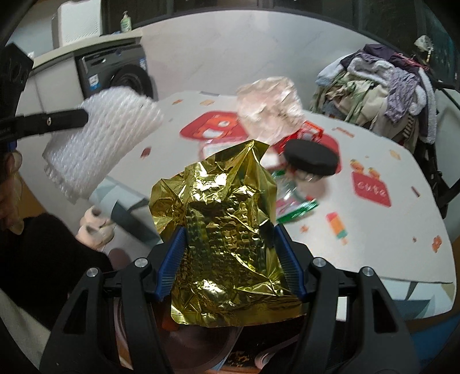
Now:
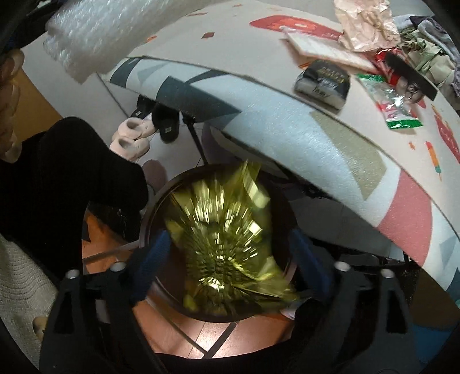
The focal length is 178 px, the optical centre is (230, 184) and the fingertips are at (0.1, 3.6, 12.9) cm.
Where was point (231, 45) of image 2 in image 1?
[159, 167]
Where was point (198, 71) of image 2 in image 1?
[135, 199]
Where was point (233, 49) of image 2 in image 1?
[160, 172]
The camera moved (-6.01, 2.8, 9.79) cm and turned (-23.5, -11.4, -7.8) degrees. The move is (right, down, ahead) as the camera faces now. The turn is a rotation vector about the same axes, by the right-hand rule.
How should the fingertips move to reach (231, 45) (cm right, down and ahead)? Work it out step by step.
Same point in image 1: (159, 167)
Lens distortion: too large to triangulate
Depth by eye ≈ 19.9 cm
Right of the camera ≈ 0.1 cm
Down from the camera ≈ -20.2 cm
Offset = (right, down, depth) − fingertips = (0.1, -20.2, 19.9) − (0.1, 3.6, 12.9) = (0.0, -23.8, 7.0) cm
If I closed now, would that point be between the fingertips? no
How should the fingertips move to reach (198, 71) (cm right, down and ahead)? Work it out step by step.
Same point in image 1: (135, 199)
Lens distortion: too large to triangulate
Depth by eye ≈ 17.7 cm
Right of the camera ≈ -3.8 cm
Down from the camera ≈ -13.4 cm
Offset = (right, down, depth) − fingertips = (-3.8, -13.4, 17.7) − (0.1, 3.6, 12.9) = (-3.9, -17.0, 4.8) cm
If I closed now, would that point be between the fingertips? no
